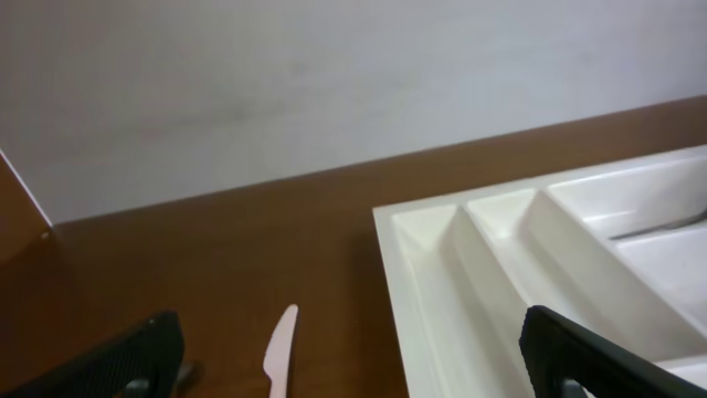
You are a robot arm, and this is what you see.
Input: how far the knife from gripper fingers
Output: 9.4 inches.
